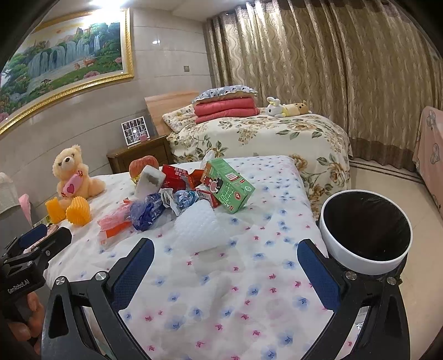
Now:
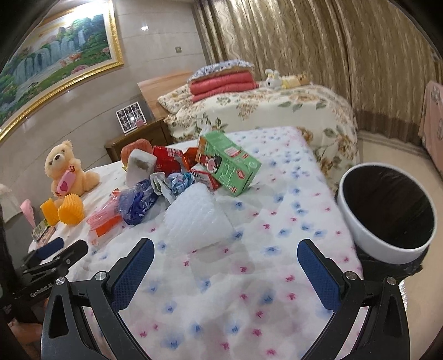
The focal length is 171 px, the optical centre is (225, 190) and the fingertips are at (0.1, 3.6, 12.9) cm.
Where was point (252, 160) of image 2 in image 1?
[248, 185]
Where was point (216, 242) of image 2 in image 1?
[216, 246]
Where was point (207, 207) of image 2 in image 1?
[211, 218]
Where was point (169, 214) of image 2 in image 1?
[179, 223]
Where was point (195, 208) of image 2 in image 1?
[201, 219]
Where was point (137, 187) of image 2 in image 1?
[147, 199]
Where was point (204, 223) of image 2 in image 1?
[208, 231]
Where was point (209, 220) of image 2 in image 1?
[212, 228]
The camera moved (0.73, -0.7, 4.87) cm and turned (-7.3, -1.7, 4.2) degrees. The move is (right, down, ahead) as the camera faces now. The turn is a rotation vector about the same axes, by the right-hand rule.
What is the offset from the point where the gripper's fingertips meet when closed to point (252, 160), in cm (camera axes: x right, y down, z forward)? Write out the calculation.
In image 1: (248, 185)
Lens distortion: small
Without the rotation = (248, 185) rotated by (7.3, 1.7, -4.2) degrees = (252, 161)
Parallax in y = 161 - 160 = 1 px, too small to triangulate
Depth ~ 21.6 cm
Right of the camera = (x - centre x) * depth / focal length = (252 - 225) * 21.6 / 171 = 3.4 cm
Down from the camera = (y - centre y) * depth / focal length = (160 - 190) * 21.6 / 171 = -3.8 cm
From the fingertips = (right, down, depth) - fingertips = (3.4, -3.8, 21.6) - (0.1, 3.6, 12.9) = (3.3, -7.4, 8.7) cm
Between the fingers? no
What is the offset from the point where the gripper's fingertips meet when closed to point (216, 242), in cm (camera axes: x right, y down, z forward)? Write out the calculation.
In image 1: (216, 246)
Lens distortion: too large to triangulate
Depth ~ 16.5 cm
Right of the camera ~ -0.8 cm
Down from the camera ~ 5.2 cm
From the fingertips = (right, down, depth) - fingertips = (-0.8, 5.2, 16.5) - (0.1, 3.6, 12.9) = (-0.9, 1.6, 3.6) cm
Between the fingers? no
